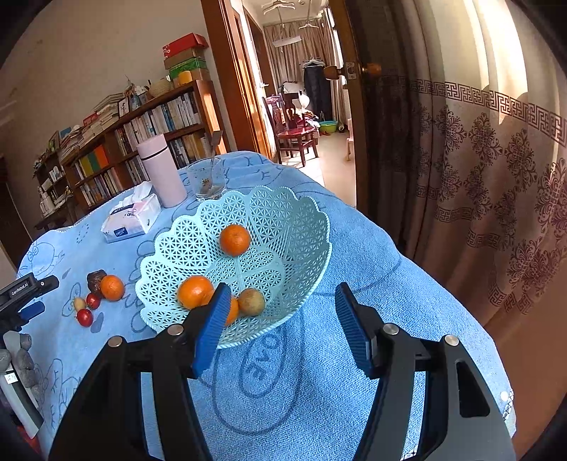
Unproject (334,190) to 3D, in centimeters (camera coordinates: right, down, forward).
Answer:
(51.0, -39.5, 201.8)

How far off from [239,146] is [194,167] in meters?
1.012

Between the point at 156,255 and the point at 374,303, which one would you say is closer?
the point at 374,303

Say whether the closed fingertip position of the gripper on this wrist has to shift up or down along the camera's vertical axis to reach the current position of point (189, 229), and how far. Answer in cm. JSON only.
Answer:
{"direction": "up", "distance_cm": 4.1}

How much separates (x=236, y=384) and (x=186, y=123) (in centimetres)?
132.8

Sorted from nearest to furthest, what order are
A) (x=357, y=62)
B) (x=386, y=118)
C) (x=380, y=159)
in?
(x=357, y=62) → (x=386, y=118) → (x=380, y=159)

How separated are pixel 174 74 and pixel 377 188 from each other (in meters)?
1.307

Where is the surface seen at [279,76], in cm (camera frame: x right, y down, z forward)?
(-2.7, -349.4, 398.5)

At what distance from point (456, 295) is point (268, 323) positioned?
2.579 ft

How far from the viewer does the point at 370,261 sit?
7.70 inches

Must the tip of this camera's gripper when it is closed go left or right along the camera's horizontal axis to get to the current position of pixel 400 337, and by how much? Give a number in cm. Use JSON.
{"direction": "right", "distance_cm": 4.5}

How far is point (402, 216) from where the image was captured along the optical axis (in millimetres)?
981

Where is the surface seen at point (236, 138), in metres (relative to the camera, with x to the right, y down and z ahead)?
(-0.290, -0.606, 1.302)

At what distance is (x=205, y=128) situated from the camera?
1.076 meters

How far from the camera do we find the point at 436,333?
129 millimetres

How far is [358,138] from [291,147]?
2.397 metres

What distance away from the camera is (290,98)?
102.22 inches

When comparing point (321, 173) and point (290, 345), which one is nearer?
point (290, 345)

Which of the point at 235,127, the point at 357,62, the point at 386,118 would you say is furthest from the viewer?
the point at 235,127

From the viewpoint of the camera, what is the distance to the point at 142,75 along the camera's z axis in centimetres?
89.8

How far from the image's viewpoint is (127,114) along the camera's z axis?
3.244 feet

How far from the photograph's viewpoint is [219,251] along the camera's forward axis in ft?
0.928

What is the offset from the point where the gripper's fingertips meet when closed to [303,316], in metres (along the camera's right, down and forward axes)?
(0.019, 0.040, 0.057)

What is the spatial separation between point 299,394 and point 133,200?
0.432 metres

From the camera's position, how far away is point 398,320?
0.151m

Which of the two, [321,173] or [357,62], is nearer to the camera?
[357,62]

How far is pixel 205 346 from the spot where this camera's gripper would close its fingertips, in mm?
64
